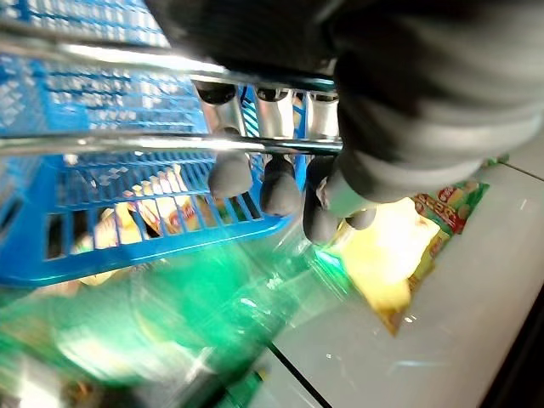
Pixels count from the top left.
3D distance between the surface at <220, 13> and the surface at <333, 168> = 5.5 centimeters
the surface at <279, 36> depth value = 6.7 centimeters
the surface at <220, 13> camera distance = 6.5 centimeters
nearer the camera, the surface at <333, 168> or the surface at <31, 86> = the surface at <333, 168>
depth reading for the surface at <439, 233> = 64.4 centimeters
